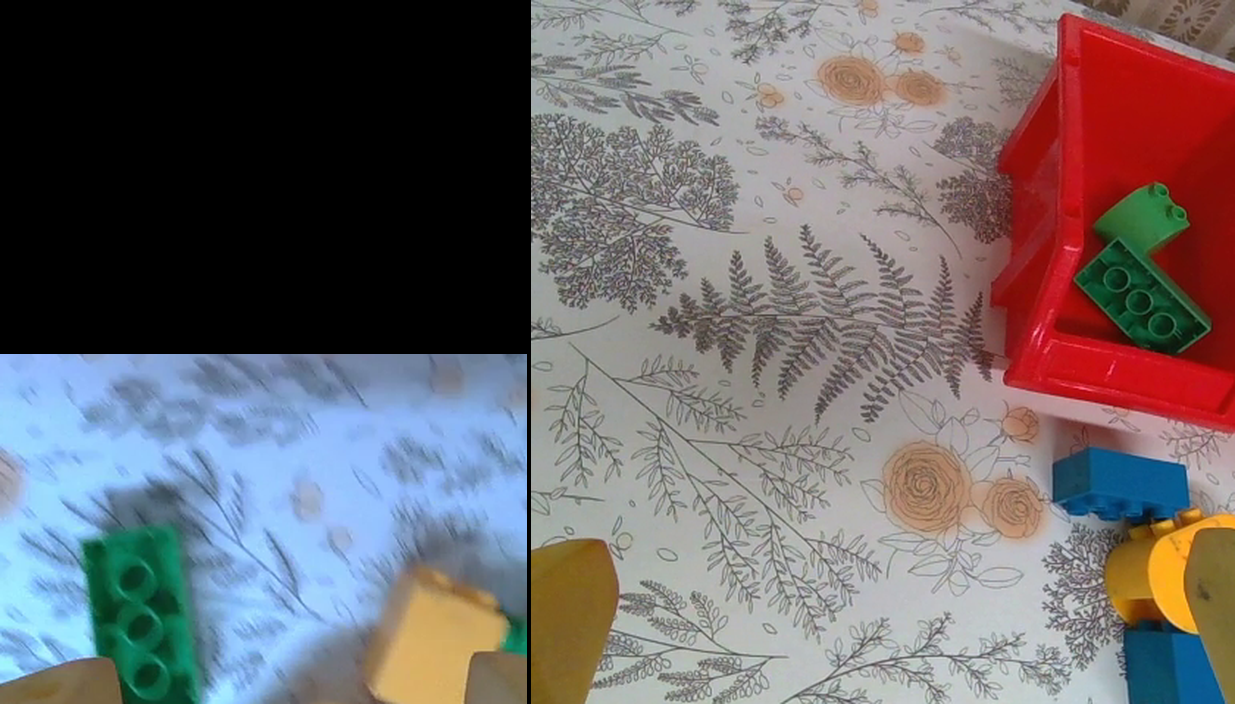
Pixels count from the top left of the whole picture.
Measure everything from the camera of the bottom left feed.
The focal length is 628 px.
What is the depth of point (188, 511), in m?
0.230
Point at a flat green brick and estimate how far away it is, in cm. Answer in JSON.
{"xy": [141, 626], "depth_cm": 20.7}
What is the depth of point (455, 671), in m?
0.194
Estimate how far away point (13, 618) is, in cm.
22.5
